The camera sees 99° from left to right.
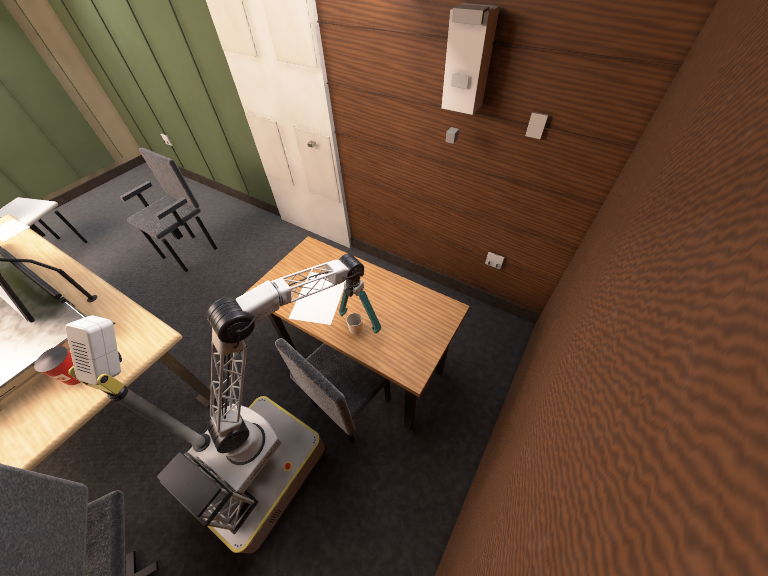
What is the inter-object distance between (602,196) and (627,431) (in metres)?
1.76

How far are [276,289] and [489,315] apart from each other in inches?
80.75

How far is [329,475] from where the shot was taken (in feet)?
6.79

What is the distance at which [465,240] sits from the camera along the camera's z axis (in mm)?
2528

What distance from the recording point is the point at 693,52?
1.18 m

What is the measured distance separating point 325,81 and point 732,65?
211.4cm

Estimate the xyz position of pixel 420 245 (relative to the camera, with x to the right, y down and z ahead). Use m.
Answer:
(0.313, -0.365, 2.838)

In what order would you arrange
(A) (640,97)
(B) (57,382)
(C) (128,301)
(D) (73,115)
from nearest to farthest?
(A) (640,97)
(B) (57,382)
(C) (128,301)
(D) (73,115)

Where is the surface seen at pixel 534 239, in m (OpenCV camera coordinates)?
(1.000, -0.322, 2.199)

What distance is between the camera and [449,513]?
6.299 feet

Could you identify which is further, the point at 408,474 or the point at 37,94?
the point at 37,94

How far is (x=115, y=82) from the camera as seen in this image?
373.2 cm

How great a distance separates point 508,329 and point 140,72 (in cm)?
433.1

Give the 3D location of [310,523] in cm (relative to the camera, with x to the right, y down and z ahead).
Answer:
(-42.5, 136.3, 191.5)

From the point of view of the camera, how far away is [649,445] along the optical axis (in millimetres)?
360

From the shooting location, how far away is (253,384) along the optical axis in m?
2.47

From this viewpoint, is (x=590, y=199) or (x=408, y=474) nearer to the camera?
(x=590, y=199)

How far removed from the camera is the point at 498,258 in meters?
2.44

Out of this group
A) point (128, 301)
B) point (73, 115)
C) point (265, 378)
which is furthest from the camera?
point (73, 115)

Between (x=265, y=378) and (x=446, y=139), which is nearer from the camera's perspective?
(x=446, y=139)

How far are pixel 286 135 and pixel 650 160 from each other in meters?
2.52

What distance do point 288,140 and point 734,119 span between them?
2.80 metres

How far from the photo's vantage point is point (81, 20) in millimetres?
3279
